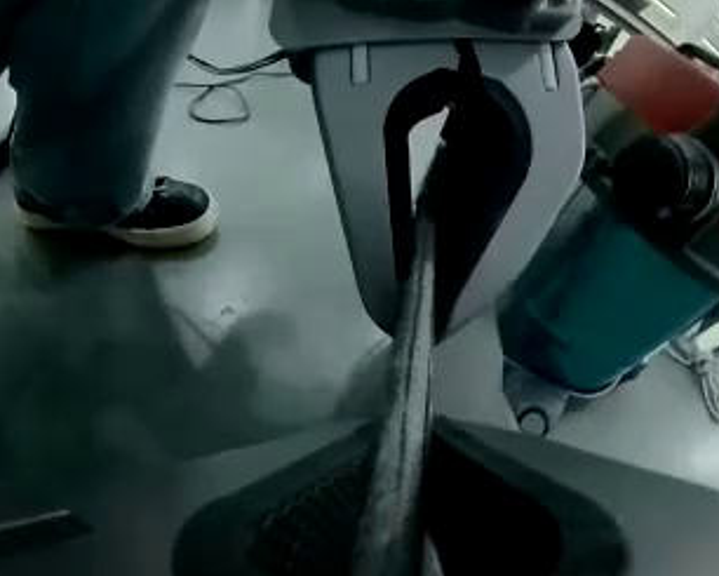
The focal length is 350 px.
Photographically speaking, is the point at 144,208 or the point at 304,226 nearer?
the point at 144,208

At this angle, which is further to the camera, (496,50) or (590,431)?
(590,431)

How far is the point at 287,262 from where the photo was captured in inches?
19.17

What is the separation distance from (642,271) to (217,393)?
0.426 m

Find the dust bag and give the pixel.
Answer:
[391, 508]

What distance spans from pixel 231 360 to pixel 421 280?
32.9cm

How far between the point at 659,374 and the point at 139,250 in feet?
2.979

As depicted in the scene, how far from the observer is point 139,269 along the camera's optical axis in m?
0.419

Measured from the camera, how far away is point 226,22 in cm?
93.8

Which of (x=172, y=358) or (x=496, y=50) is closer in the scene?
(x=496, y=50)

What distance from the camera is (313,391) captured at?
0.396m

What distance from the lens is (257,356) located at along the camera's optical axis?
0.402m

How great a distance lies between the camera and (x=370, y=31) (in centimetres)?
9.7

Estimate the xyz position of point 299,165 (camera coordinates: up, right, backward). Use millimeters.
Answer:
(215, -111, -609)

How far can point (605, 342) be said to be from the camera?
304 millimetres

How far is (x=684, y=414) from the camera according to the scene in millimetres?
509

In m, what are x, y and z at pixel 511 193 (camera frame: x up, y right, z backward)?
(0.032, 0.052, -0.111)

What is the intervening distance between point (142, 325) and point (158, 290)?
4.9 cm
